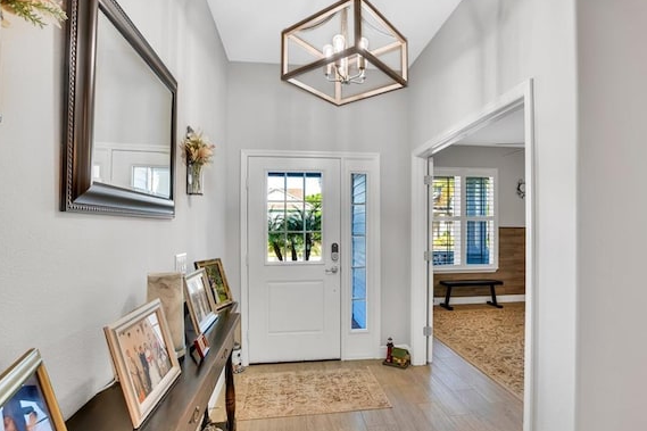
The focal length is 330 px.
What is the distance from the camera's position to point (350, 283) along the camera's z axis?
3.32 meters

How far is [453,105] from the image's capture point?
2485mm

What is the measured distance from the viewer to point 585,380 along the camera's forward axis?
4.38 feet

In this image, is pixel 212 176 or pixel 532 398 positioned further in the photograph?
pixel 212 176

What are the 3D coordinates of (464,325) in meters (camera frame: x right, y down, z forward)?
(1.95, 1.53, 4.48)

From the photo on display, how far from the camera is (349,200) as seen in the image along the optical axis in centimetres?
333

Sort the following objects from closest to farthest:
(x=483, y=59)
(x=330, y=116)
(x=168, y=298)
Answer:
(x=168, y=298) < (x=483, y=59) < (x=330, y=116)

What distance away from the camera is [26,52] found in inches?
30.8

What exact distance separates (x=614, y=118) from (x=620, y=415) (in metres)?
1.26

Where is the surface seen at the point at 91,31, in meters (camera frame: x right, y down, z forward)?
(-0.67, -0.53, 0.99)

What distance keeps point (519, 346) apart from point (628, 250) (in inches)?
110

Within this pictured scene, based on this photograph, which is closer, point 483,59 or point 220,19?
point 483,59

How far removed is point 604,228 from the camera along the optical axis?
53.9 inches

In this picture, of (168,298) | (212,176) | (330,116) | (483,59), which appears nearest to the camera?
(168,298)

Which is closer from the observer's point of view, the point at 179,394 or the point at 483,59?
the point at 179,394

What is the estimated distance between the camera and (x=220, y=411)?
2467mm

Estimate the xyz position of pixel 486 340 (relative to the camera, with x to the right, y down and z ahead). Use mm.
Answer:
(1958, 1510, 3893)

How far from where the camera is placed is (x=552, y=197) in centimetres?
149

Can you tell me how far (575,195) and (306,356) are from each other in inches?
107

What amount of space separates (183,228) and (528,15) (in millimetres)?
2135

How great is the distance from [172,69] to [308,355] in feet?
8.87

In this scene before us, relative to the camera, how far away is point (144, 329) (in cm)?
95

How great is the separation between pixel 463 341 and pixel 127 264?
378cm
